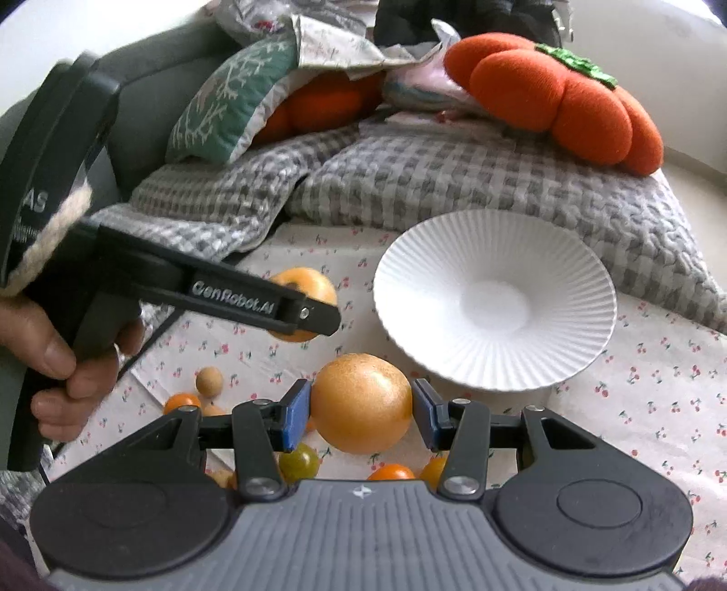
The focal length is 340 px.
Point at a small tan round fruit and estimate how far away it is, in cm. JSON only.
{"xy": [210, 380], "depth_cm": 27.4}
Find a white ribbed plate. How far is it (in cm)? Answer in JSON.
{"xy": [490, 298], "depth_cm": 29.7}
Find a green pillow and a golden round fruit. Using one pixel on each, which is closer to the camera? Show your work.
Green pillow: pixel (233, 105), depth ≈ 44.1 cm
Golden round fruit: pixel (359, 394), depth ≈ 12.7 cm
Comparison: 12.7 < 44.1
Answer: golden round fruit
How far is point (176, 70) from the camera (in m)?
0.647
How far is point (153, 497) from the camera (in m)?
0.047
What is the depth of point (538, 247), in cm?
30.0
